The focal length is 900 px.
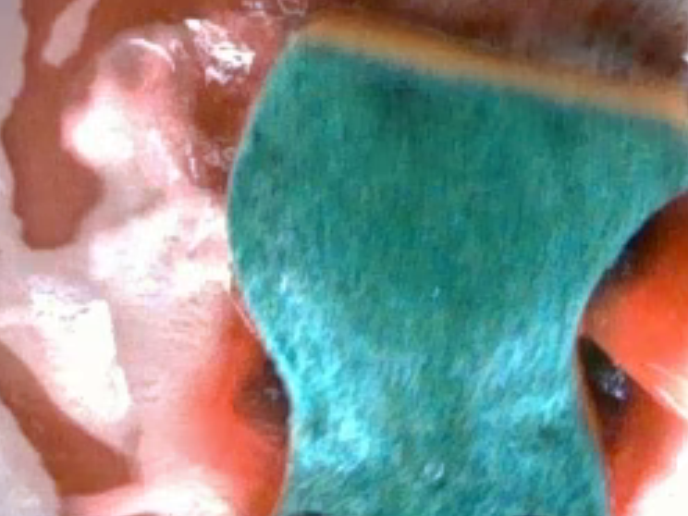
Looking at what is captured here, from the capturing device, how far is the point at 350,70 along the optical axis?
0.131 metres

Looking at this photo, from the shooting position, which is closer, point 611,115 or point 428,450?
point 611,115

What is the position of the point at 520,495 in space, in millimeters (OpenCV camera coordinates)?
(30, 40, 149)

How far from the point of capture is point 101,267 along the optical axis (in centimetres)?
17.7

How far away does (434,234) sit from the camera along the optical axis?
0.136 meters

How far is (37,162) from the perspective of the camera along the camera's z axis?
0.171 metres

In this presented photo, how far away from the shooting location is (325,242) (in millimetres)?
140

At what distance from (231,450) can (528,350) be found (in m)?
0.074

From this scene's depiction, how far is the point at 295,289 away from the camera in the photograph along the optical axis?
0.473 ft

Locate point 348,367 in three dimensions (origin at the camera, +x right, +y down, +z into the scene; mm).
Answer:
(1, 18, 145)

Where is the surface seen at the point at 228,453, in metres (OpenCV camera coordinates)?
(-0.023, 0.040, 0.187)

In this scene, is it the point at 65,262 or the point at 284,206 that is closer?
the point at 284,206

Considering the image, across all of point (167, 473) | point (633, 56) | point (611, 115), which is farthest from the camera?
point (167, 473)

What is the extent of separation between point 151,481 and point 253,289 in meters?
0.068

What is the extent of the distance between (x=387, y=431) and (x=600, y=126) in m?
0.060

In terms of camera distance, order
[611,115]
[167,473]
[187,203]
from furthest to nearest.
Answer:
[167,473], [187,203], [611,115]

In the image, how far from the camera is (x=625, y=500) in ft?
0.577

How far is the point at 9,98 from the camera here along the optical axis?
167mm

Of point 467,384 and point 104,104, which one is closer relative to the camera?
point 467,384

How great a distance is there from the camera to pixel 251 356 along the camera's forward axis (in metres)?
0.175

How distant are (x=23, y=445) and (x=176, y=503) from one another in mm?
34

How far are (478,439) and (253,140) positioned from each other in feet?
0.197
